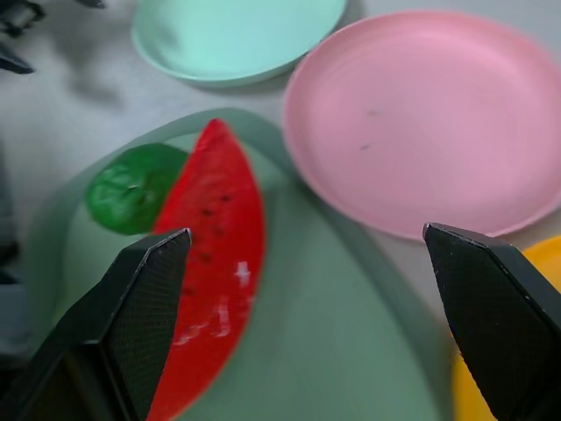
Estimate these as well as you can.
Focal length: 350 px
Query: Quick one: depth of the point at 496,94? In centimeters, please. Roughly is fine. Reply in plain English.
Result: From the lens, the point at 496,94 is about 25 cm away.
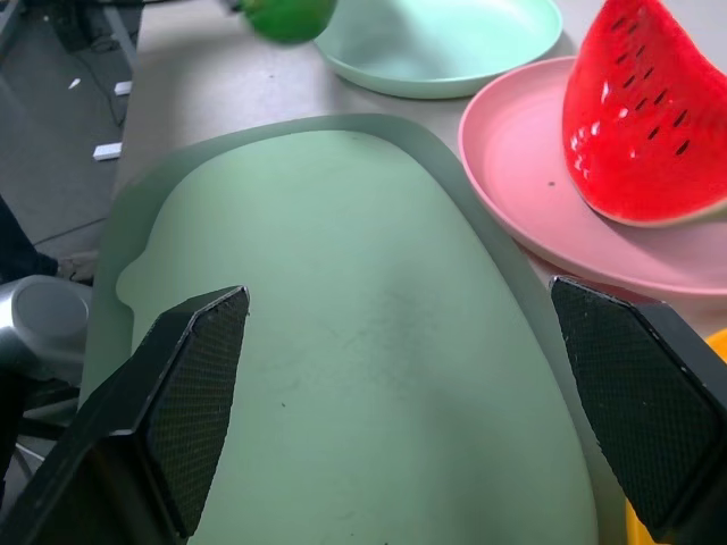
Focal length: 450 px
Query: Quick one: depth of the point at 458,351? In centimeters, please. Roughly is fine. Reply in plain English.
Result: From the lens, the point at 458,351 is about 19 cm away.
